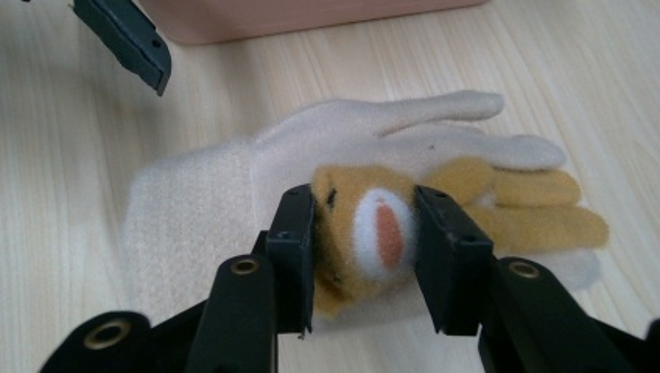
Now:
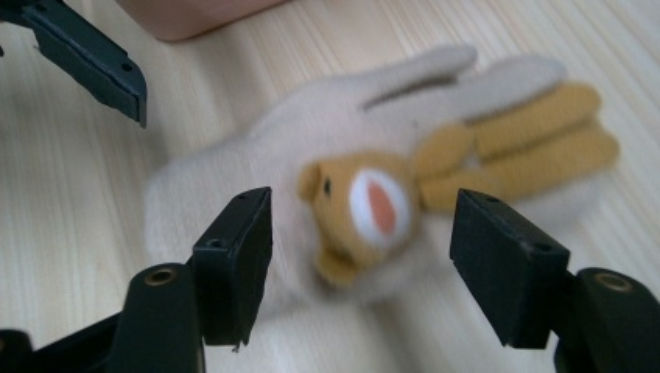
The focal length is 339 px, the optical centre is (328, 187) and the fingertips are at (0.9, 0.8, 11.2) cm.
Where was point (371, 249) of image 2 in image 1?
[366, 279]
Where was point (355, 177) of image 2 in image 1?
[364, 195]
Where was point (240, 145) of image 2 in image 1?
[243, 149]
